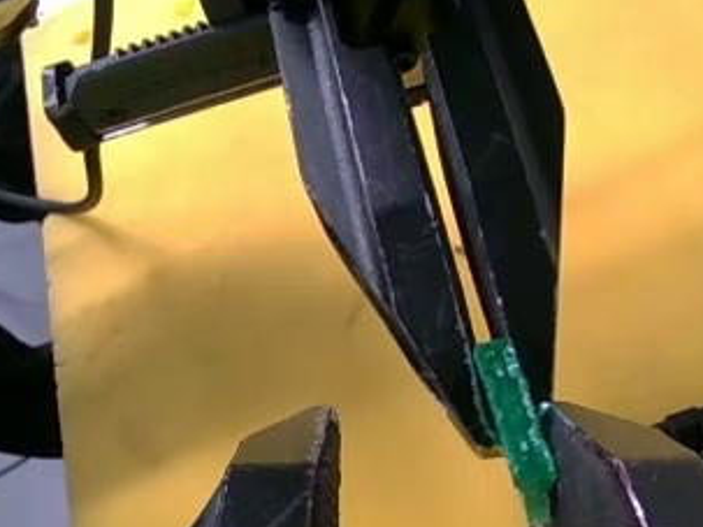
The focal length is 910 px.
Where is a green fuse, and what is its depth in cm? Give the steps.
Location: (516, 419)
Edge pixels: (494, 342), (547, 523)
Apparent span = √((547 − 494)² + (523 − 342)²) = 189 px
Physical span ≈ 2.1 cm
Depth = focal length × physical span / apparent span = 910 × 2.1 / 189 = 10.1 cm
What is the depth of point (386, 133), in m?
0.12
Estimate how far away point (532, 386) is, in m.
0.11
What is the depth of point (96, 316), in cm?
37.1
